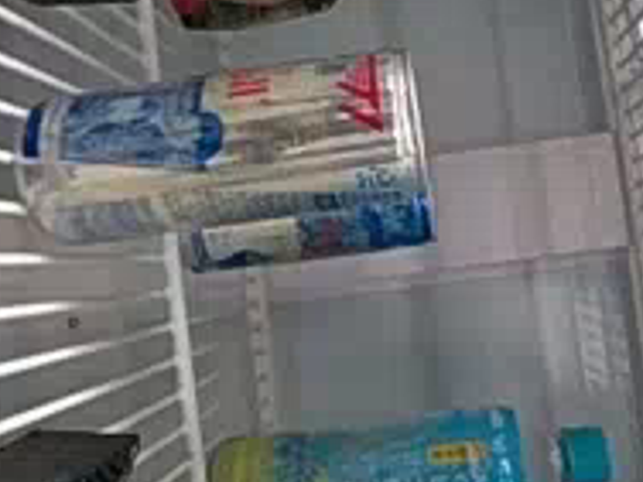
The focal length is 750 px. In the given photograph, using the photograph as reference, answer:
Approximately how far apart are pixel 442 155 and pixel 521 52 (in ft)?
0.329

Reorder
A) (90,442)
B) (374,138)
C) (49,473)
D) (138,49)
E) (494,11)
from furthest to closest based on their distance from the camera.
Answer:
(494,11)
(138,49)
(374,138)
(90,442)
(49,473)

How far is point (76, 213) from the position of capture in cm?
25.8

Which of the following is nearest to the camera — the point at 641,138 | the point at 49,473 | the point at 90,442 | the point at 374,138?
the point at 49,473

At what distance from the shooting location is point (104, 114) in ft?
0.833

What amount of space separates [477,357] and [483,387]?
0.023m

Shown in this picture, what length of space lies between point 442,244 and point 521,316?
8.0cm

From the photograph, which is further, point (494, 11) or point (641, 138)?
point (494, 11)

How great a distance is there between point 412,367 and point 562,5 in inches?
11.57

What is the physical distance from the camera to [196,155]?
0.245 m

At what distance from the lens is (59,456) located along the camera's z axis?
16.9 cm

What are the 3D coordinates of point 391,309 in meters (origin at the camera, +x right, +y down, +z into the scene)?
(0.053, 0.051, 0.553)

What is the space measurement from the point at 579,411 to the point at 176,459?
0.998 ft

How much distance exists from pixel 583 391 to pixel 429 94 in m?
0.249

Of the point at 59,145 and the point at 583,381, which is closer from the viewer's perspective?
the point at 59,145

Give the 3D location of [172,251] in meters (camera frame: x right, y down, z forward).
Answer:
(-0.073, 0.005, 0.383)

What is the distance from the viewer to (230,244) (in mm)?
387

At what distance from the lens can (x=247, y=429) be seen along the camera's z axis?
20.35 inches

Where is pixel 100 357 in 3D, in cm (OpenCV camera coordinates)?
(-9.1, 4.9, 32.7)

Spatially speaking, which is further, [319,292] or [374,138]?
[319,292]

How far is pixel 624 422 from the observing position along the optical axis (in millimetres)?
525

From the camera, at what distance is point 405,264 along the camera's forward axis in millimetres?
539

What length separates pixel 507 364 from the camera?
54.0cm
